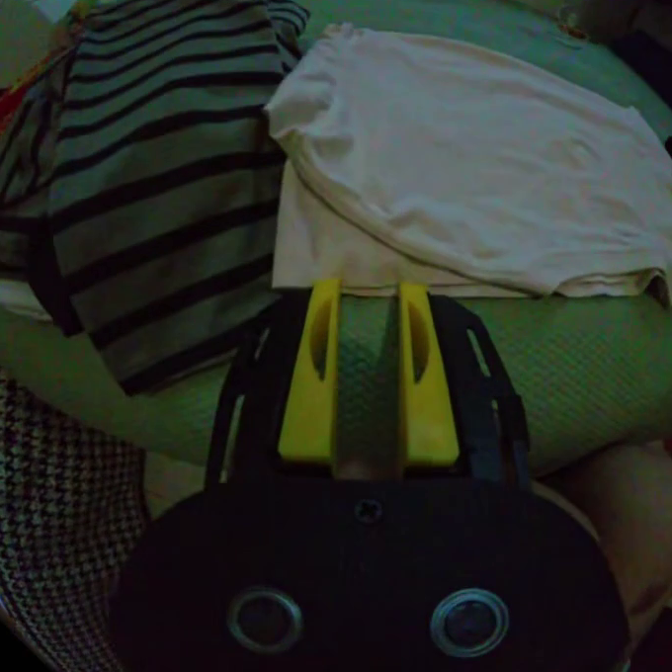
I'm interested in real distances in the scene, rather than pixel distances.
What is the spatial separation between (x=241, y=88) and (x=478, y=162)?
0.249m

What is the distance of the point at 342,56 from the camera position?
9.99 inches

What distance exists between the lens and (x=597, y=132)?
0.233 metres

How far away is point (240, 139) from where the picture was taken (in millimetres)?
181

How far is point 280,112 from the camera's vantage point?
17.7cm

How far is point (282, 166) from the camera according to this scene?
8.30 inches

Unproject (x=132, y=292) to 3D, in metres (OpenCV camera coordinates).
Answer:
(-0.157, -0.029, 0.181)

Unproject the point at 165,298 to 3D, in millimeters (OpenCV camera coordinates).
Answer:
(-135, -25, 196)

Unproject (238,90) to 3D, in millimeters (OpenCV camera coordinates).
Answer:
(-94, -206, 174)

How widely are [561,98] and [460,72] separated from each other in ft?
0.664

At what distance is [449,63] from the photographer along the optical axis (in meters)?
0.271

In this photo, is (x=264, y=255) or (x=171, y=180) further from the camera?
(x=264, y=255)

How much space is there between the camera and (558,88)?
0.263 meters

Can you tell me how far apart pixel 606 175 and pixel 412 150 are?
294 mm

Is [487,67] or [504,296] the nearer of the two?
[504,296]

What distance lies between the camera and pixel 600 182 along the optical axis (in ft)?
0.706

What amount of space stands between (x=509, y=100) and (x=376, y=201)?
315 millimetres

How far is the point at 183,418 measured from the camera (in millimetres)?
235

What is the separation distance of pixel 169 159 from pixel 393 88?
0.905 ft

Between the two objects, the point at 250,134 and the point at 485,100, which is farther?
the point at 485,100

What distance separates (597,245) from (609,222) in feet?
0.179
